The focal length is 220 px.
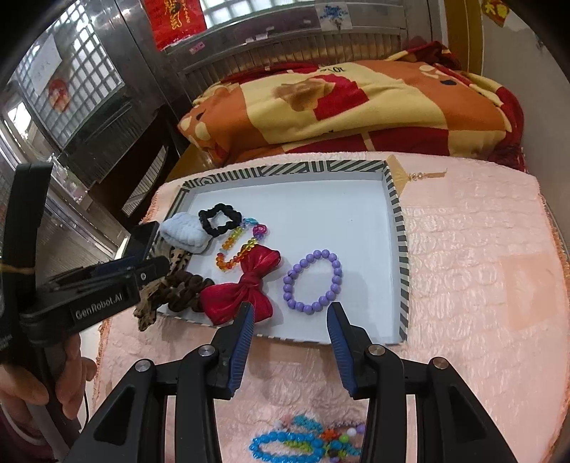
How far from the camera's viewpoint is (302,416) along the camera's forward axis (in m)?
0.167

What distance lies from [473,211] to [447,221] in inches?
2.25

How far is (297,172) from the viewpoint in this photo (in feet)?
0.985

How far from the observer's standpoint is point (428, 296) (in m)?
0.196

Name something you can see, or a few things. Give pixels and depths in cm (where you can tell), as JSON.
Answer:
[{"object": "black scrunchie", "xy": [220, 223]}, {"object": "pink mat", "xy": [474, 271], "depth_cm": 19.0}, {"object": "rainbow bead bracelet", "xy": [237, 251]}, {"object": "purple bead bracelet", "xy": [314, 281]}, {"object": "striped-rim tray", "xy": [399, 228], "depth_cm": 21.2}, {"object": "red bow", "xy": [246, 289], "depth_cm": 22.9}]

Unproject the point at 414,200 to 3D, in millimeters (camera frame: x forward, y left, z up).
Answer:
(258, -174, 70)

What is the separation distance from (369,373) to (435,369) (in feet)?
0.087

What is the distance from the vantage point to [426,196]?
0.254 metres

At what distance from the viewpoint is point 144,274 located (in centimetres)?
14.3

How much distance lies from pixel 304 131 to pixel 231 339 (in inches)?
12.24

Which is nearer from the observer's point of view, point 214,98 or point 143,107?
point 214,98

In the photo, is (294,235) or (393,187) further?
(294,235)

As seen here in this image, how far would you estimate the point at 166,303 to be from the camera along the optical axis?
256 millimetres

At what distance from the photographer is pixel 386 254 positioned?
8.99 inches

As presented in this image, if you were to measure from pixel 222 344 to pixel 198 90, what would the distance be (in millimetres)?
703

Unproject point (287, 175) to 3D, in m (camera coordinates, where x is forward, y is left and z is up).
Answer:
(0.307, 0.000, 0.112)

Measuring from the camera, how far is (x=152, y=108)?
509 millimetres
